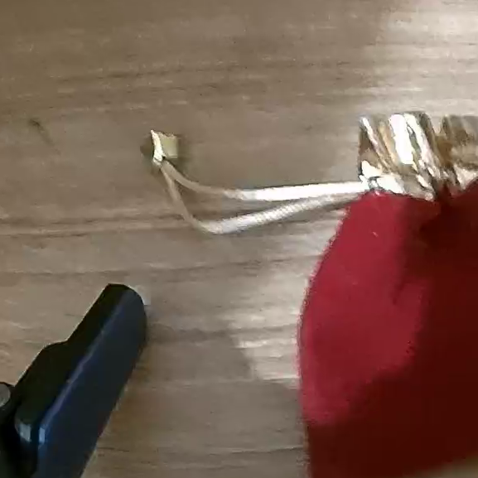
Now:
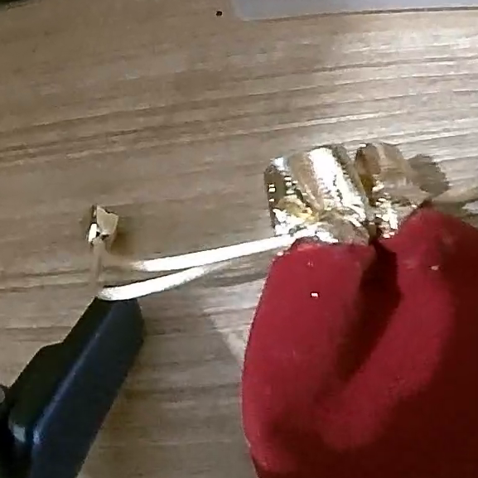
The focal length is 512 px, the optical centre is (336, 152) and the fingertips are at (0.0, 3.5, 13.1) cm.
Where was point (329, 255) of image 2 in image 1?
[398, 206]
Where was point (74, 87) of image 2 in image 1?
[126, 41]
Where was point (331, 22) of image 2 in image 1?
[377, 0]
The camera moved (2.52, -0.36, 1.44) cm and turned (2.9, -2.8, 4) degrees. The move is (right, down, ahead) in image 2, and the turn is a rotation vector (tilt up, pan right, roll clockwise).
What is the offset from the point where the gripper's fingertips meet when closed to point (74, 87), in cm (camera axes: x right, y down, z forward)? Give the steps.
Match in image 1: (126, 41)
Lens distortion: too large to triangulate
Estimated depth ~ 17.6 cm
Right of the camera ~ -10.0 cm
Down from the camera ~ -2.5 cm
Offset = (right, down, depth) - fingertips = (-10.0, -2.5, 17.6) - (0.0, 3.5, 13.1) = (-10.0, -6.0, 4.5) cm
Between the fingers? no
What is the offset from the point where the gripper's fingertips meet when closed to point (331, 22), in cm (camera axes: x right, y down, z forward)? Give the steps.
Match in image 1: (377, 0)
Lens distortion: small
With the camera's turn undone = (377, 0) rotated by (-2.9, 2.8, -4) degrees = (392, 24)
Shift in x = 392 - 331 = 61 px
Pixels from centre = 392 - 336 = 56 px
Depth = (focal length * move right - pixels from centre * move ahead) / shift = (512 * 2.52 - 56 * 1.44) / 61 = (1290.24 - 80.64) / 61 = 1209.6 / 61 = 19.8 cm
Right of the camera = (x - centre x) * depth / focal length = (331 - 336) * 19.8 / 512 = -0.2 cm
Down from the camera = (y - centre y) * depth / focal length = (22 - 152) * 19.8 / 512 = -5.0 cm
Offset = (right, down, depth) - fingertips = (-0.2, -5.0, 19.8) - (0.0, 3.5, 13.1) = (-0.2, -8.5, 6.7) cm
Between the fingers? no
